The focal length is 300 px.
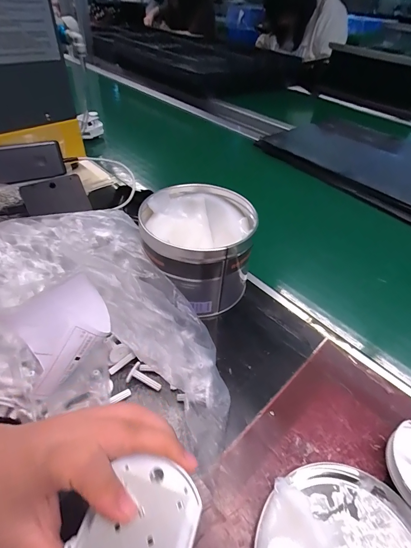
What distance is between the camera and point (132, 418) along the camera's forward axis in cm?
18.5

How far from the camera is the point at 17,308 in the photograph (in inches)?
10.37

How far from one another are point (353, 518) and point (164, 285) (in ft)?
0.804

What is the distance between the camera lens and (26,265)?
32.0 cm

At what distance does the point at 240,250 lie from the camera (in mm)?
302

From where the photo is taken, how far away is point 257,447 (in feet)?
0.844

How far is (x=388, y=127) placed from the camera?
1086 millimetres

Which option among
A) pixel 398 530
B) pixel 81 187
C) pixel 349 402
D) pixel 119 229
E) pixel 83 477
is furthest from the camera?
pixel 81 187

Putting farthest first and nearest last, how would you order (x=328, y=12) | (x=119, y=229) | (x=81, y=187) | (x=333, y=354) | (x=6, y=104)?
(x=328, y=12), (x=6, y=104), (x=81, y=187), (x=119, y=229), (x=333, y=354)

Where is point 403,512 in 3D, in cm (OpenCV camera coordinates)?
(15.0, 18.0, 23.0)

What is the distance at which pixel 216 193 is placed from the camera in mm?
370

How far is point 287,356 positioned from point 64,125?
518mm

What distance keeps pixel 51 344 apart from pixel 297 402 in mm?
232

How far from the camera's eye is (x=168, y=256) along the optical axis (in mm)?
298

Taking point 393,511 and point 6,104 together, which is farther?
point 6,104

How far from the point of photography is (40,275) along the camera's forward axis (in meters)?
0.309

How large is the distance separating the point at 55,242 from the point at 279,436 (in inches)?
11.66

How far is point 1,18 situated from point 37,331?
39.7 cm

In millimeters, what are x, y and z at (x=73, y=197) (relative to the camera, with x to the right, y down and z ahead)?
(-188, -109, 433)

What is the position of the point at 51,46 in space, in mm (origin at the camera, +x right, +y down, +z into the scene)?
(-230, -340, 454)

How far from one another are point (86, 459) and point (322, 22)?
1.817 m

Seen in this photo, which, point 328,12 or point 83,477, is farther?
point 328,12

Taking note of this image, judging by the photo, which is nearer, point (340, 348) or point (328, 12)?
point (340, 348)
